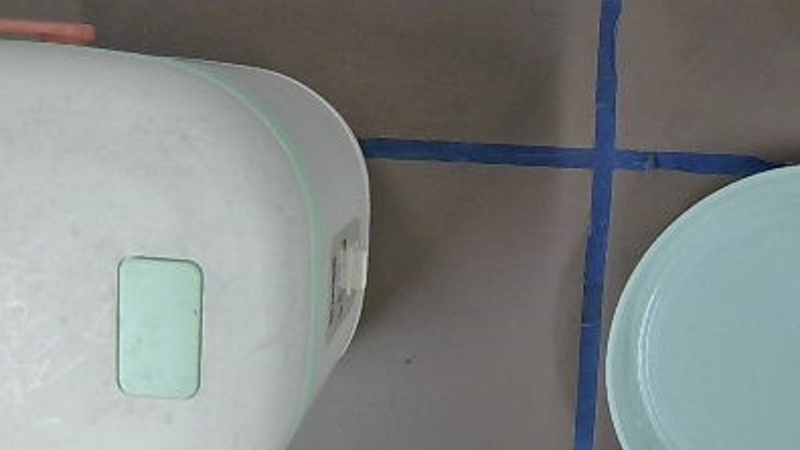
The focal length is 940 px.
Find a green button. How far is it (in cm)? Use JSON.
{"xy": [158, 301], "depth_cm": 29.2}
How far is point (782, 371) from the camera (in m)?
0.473
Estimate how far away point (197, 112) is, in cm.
29.1
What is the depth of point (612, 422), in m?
0.489
